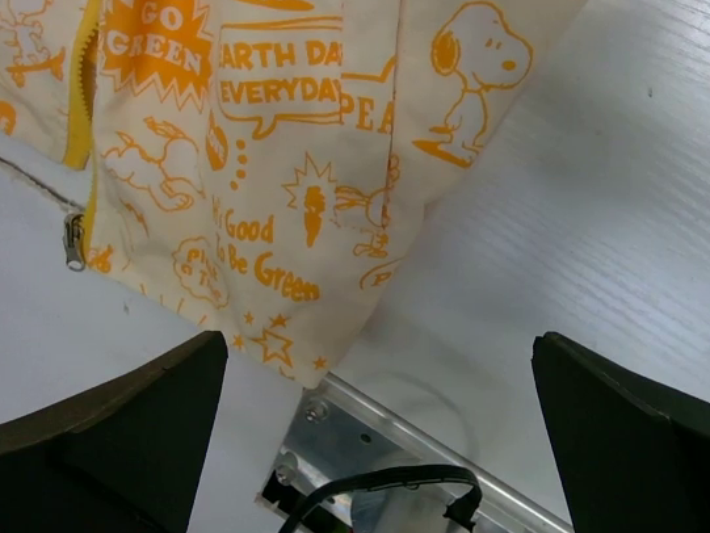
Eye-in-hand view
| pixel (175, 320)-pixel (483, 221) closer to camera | pixel (483, 221) |
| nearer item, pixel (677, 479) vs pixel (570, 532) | pixel (677, 479) |
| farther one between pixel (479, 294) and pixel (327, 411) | pixel (327, 411) |
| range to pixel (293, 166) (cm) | 20 |
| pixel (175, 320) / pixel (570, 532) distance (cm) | 24 |
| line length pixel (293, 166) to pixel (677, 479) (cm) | 17 |
